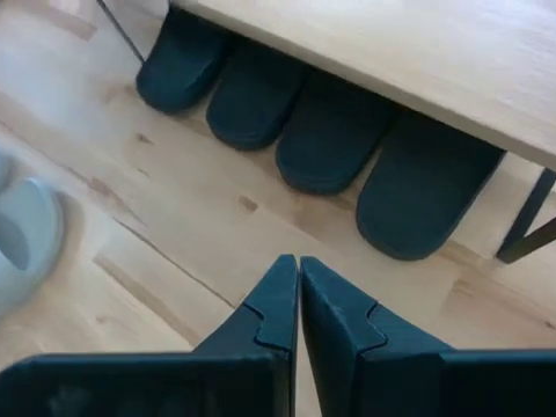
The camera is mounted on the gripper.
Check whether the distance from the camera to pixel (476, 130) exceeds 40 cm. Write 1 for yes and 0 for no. 0
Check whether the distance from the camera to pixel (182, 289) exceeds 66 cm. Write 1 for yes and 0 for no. 0
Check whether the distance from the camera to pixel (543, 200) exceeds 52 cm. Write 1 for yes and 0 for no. 0
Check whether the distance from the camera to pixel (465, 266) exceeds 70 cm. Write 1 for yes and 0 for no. 0
